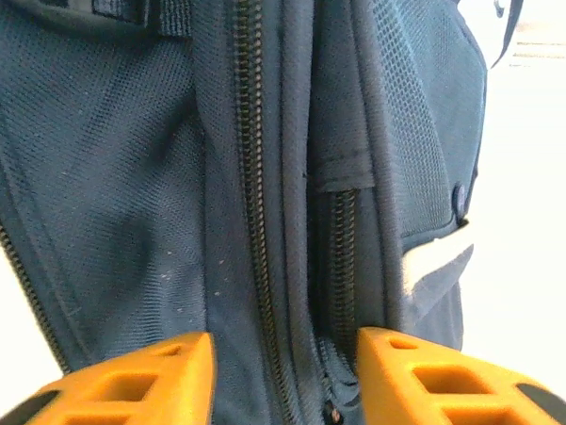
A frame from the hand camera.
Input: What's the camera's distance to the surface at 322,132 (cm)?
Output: 8.0 centimeters
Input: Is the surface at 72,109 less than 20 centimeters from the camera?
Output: Yes
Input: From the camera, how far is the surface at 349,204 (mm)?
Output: 83 millimeters
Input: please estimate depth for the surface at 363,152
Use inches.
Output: 3.1 inches
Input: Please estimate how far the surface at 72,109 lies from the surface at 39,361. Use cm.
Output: 11.2 centimeters
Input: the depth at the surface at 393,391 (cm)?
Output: 6.4 centimeters
